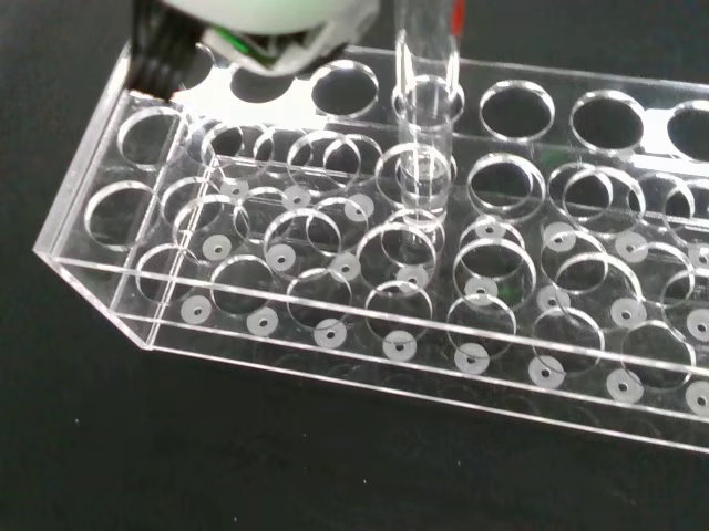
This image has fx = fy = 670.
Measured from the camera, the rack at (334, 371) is 227 mm away.
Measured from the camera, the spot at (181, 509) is 213 mm away.
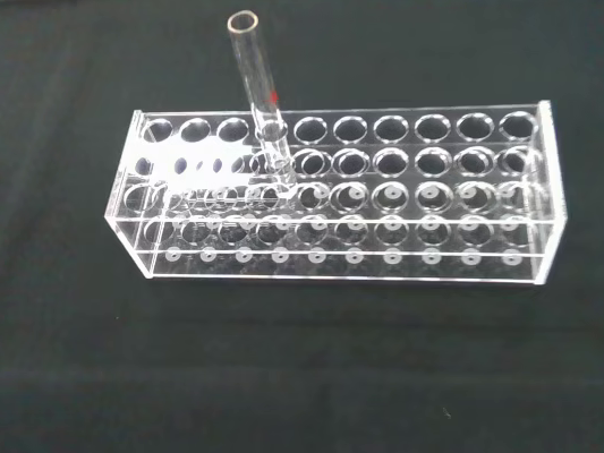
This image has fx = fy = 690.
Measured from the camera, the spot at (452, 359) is 401 mm away.
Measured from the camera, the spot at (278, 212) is 421 mm away.
